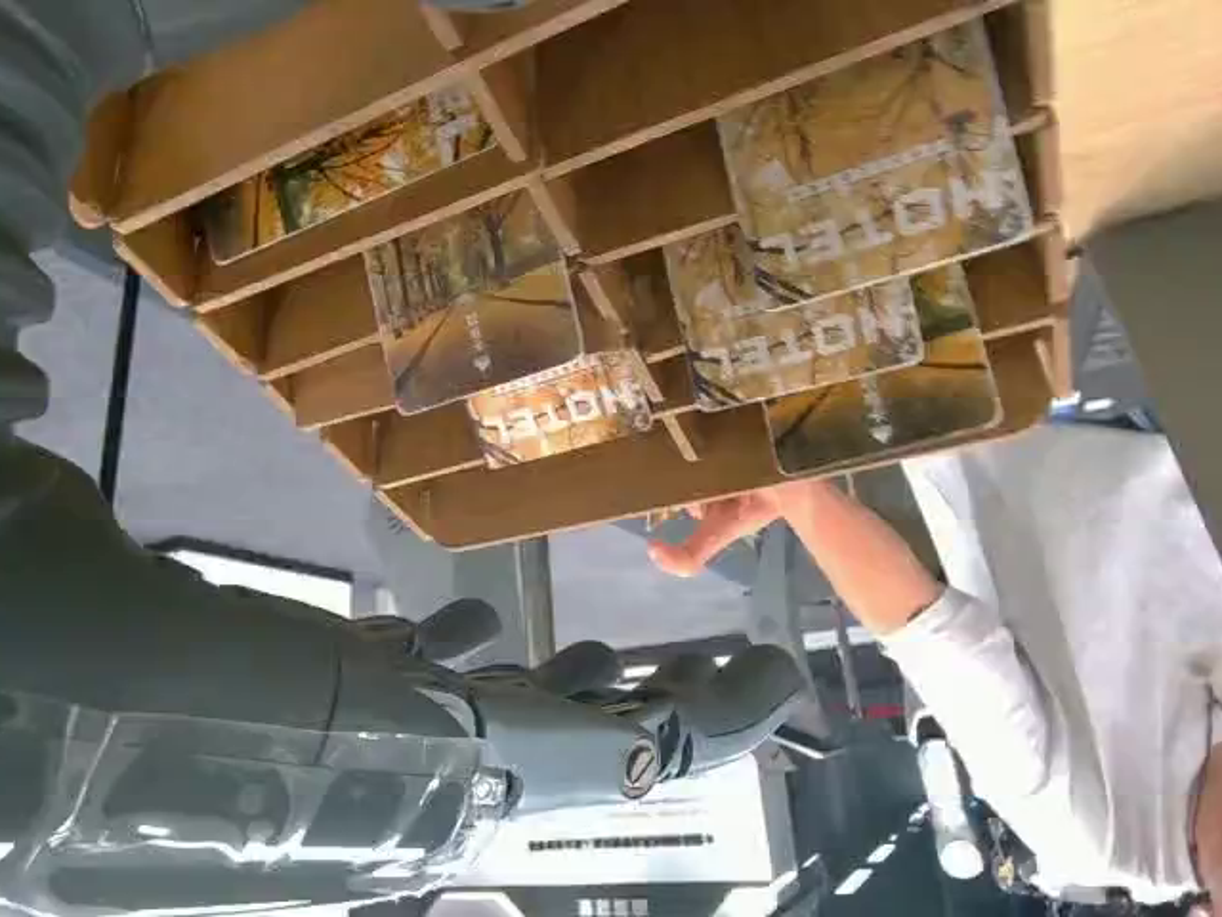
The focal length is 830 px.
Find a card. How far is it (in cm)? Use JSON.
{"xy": [873, 170], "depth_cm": 17.3}
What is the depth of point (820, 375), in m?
0.200
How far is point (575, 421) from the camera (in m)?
0.238
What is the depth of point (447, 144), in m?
0.190
